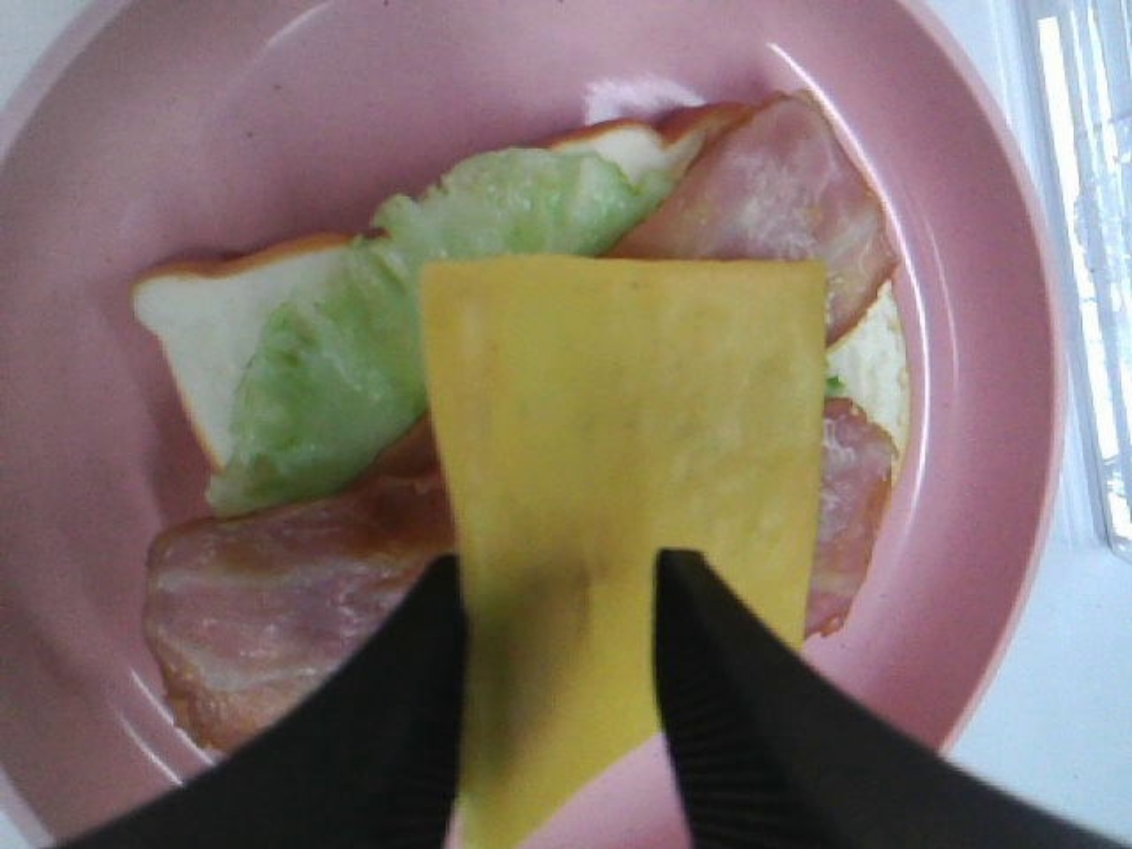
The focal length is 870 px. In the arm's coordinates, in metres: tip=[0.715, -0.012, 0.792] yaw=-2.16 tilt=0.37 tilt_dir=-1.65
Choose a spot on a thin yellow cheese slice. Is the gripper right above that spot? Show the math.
Thin yellow cheese slice: at (627, 405)
Spot straight below the gripper: (561, 615)
Error right in the image: about 0.011 m
Error up in the image: about 0.027 m
Image right, in the arm's axes = (cos(yaw), sin(yaw)) = (cos(-2.16), sin(-2.16)) = (-0.556, -0.831)
Image up, in the arm's axes = (-sin(yaw), cos(yaw)) = (0.831, -0.556)
Move = error right * image right + error up * image up = 0.011 * (-0.556, -0.831) + 0.027 * (0.831, -0.556) = (0.016, -0.024) m
Goal = tip + move = (0.715, -0.012) + (0.016, -0.024) = (0.731, -0.036) m
Distance to move = sqrt(0.016^2 + (-0.024)^2) = 0.029 m
Lined up (within 0.02 m)? 0.029 >= 0.02, so no
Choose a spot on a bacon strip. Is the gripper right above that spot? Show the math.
Bacon strip: at (775, 193)
Spot straight below the gripper: (561, 615)
Error right in the image: about 0.050 m
Error up in the image: about 0.059 m
Image right, in the arm's axes = (cos(yaw), sin(yaw)) = (cos(-2.16), sin(-2.16)) = (-0.556, -0.831)
Image up, in the arm's axes = (-sin(yaw), cos(yaw)) = (0.831, -0.556)
Move = error right * image right + error up * image up = 0.050 * (-0.556, -0.831) + 0.059 * (0.831, -0.556) = (0.021, -0.074) m
Goal = tip + move = (0.715, -0.012) + (0.021, -0.074) = (0.736, -0.086) m
Distance to move = sqrt(0.021^2 + (-0.074)^2) = 0.077 m
Lined up (within 0.02 m)? 0.077 >= 0.02, so no
